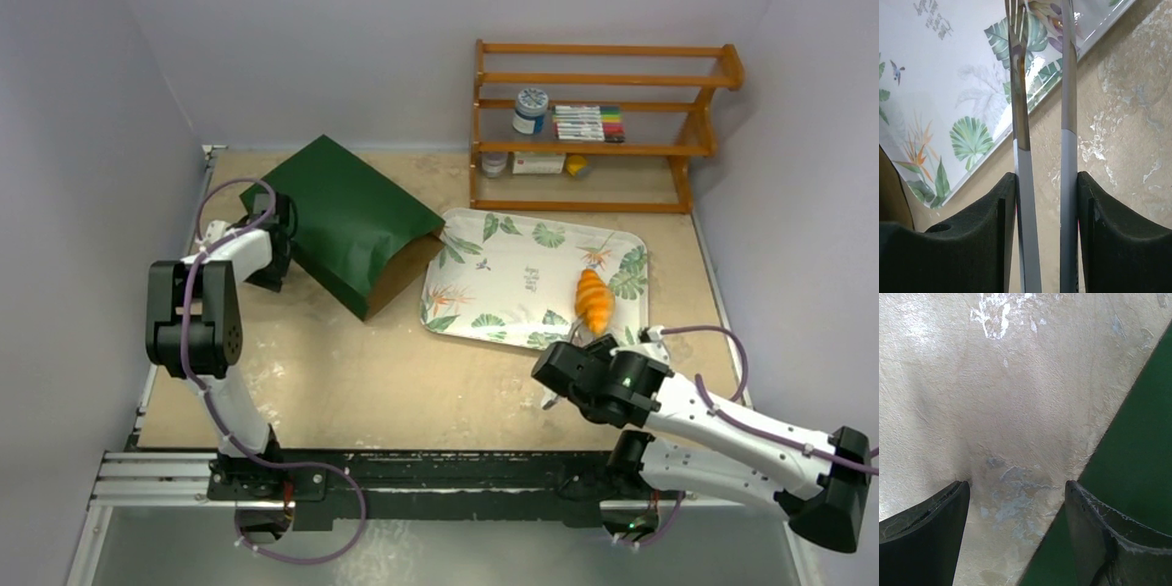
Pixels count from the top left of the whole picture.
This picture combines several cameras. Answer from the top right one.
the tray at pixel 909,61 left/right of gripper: left
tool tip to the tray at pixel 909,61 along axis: 21.1 cm
